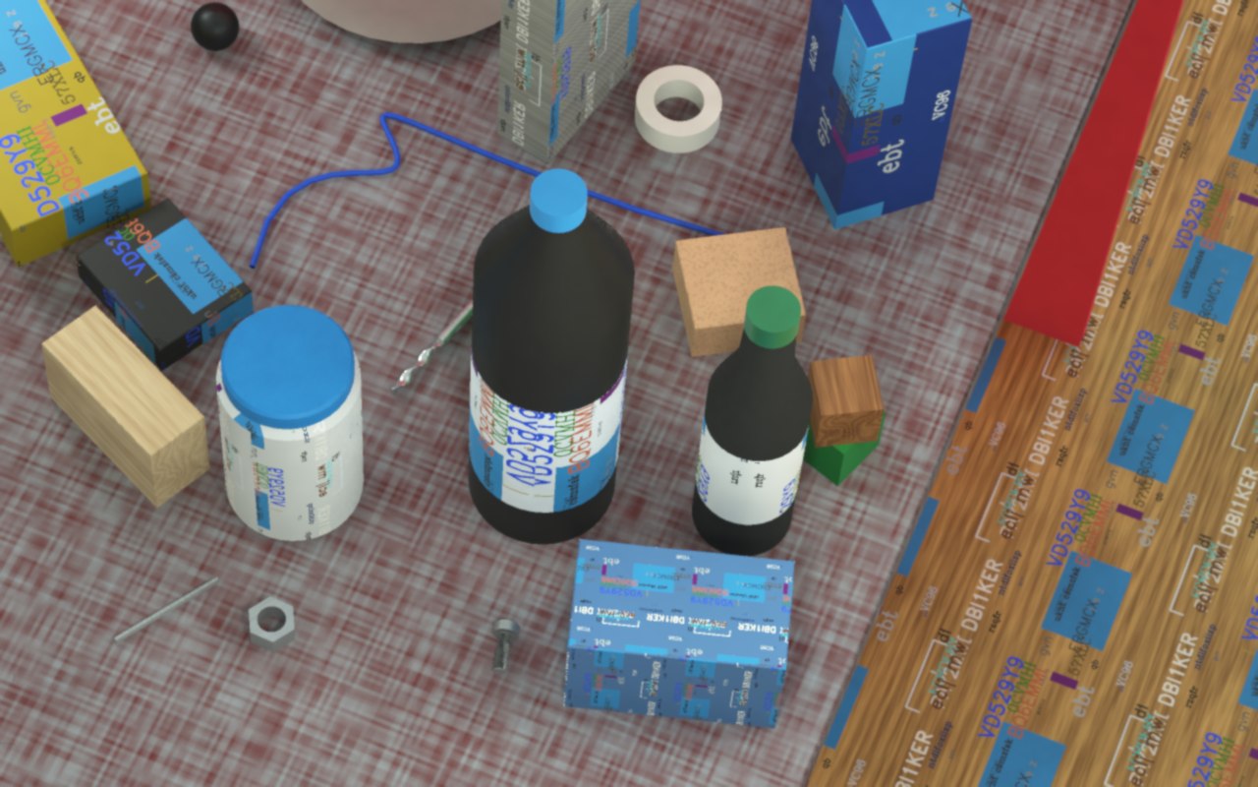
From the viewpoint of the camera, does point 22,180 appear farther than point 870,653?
No

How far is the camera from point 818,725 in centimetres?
215.3

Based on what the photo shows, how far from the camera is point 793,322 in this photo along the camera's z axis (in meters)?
2.018

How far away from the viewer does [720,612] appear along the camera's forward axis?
2.099 m

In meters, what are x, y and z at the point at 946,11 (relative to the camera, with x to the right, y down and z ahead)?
(0.186, -0.223, 2.176)

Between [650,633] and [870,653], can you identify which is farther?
[870,653]

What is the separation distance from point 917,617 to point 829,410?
0.941 meters

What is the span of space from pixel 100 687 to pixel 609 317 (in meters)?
0.385

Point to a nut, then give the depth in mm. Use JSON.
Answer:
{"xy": [268, 611], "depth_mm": 2164}

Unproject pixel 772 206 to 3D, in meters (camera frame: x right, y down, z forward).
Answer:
(0.090, -0.117, 2.333)

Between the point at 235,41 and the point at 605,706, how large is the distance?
523 mm

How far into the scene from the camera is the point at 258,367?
2.087 m

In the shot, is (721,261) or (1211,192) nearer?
(721,261)

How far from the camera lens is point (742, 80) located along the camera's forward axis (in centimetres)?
238.0

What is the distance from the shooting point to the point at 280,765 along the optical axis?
2.123 meters

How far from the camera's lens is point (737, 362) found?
2066 mm

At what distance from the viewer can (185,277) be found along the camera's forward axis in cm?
225.5

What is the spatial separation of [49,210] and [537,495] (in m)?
0.358
